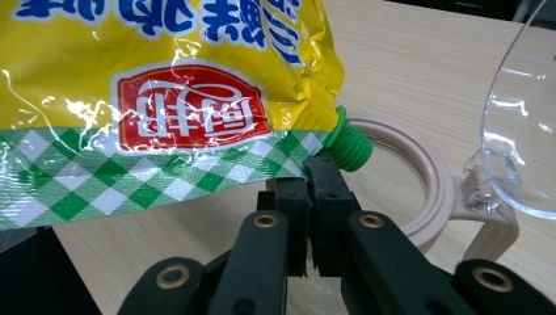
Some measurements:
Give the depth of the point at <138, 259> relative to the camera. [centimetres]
20.5 cm

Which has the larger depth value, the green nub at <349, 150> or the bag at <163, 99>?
the green nub

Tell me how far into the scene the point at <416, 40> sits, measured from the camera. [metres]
0.408 m

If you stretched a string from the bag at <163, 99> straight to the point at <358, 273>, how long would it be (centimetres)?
6.8 cm

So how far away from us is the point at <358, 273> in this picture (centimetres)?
6.8 cm

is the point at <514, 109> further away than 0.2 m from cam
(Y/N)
N

